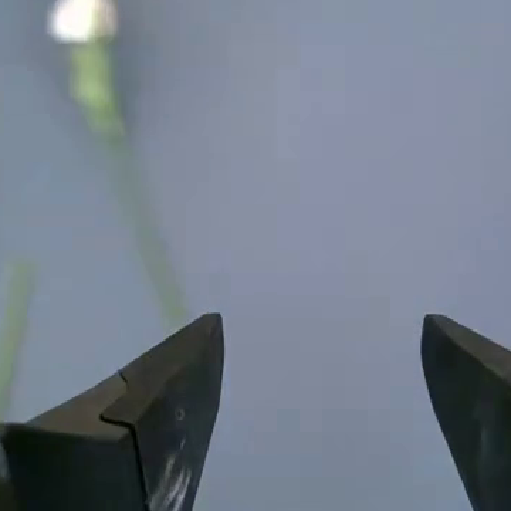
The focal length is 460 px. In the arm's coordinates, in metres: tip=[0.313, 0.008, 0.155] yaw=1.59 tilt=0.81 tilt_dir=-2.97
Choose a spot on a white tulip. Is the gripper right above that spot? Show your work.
White tulip: at (92, 20)
Going straight down, the gripper lands at: (346, 412)
Error right in the picture: about -0.194 m
Error up in the picture: about 0.312 m
Picture right, in the arm's axes = (cos(yaw), sin(yaw)) = (cos(1.59), sin(1.59)) = (-0.019, 1.000)
Picture up, in the arm's axes = (-sin(yaw), cos(yaw)) = (-1.000, -0.019)
Move = error right * picture right + error up * picture up = -0.194 * (-0.019, 1.000) + 0.312 * (-1.000, -0.019) = (-0.308, -0.200) m
Target = tip + move = (0.313, 0.008) + (-0.308, -0.200) = (0.005, -0.192) m
Length of the move = sqrt((-0.308)^2 + (-0.200)^2) = 0.367 m
Lined up (within 0.02 m)? 0.367 >= 0.02, so no
